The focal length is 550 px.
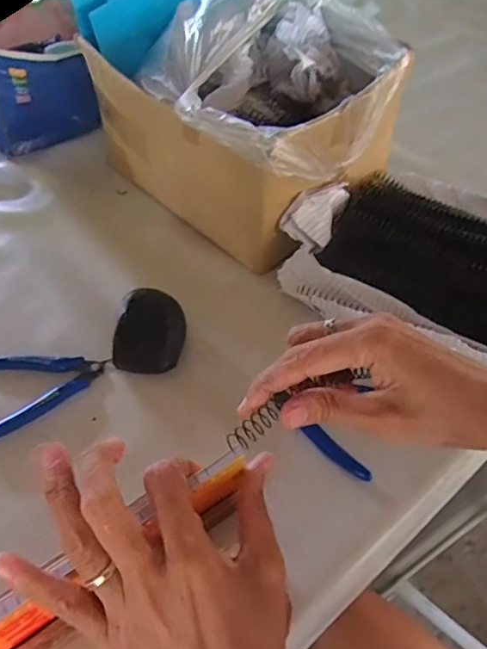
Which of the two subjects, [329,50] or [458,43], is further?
[458,43]

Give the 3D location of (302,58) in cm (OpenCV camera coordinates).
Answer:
(5.7, -25.4, 52.8)

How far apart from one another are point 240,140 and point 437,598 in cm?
103.1

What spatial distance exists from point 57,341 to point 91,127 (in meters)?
0.338

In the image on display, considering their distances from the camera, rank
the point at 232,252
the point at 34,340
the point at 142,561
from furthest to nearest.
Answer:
1. the point at 232,252
2. the point at 34,340
3. the point at 142,561

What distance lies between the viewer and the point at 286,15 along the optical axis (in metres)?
0.586

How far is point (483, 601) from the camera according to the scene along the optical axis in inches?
42.25

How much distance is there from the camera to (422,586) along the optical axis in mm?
1110

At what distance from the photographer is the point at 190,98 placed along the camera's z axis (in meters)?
0.493

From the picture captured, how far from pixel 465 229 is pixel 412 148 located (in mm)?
214

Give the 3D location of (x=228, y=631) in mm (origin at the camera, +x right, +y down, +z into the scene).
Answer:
(-7, 139, 246)

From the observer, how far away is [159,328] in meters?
0.497

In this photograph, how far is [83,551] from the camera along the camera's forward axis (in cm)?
24.2

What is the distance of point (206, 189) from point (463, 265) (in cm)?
25.3

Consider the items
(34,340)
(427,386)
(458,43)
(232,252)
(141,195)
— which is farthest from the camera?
(458,43)

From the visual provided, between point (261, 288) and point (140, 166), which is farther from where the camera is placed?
point (140, 166)

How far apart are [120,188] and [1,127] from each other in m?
0.168

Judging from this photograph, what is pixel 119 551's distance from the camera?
240mm

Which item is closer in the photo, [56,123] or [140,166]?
[140,166]

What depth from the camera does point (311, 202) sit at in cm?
53.5

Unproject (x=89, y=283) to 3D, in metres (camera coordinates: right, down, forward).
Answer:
(-0.160, -0.042, 0.569)

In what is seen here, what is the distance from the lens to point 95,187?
2.177ft

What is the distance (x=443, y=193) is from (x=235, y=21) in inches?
11.47
